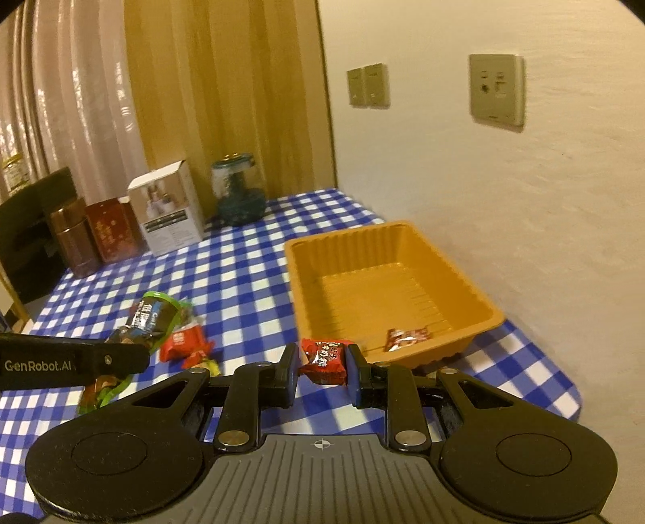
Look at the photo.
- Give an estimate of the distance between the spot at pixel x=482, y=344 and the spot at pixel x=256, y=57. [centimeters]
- 78.4 cm.
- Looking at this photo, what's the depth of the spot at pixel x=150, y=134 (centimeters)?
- 61.4 cm.
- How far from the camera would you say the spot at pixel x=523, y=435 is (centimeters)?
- 5.0 cm.
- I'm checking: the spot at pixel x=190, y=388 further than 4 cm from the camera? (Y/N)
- Y.
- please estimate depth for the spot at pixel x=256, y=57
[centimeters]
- 60.2 cm.
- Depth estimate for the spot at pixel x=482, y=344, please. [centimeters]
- 32.9 cm.
